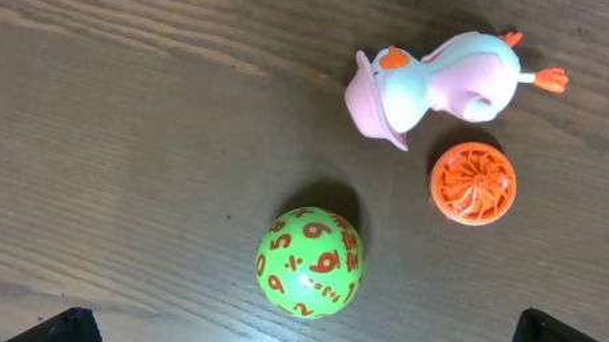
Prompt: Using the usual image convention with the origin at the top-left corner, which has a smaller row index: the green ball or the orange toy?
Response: the orange toy

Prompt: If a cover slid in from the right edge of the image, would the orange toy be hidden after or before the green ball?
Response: before

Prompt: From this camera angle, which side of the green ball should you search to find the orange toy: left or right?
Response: right

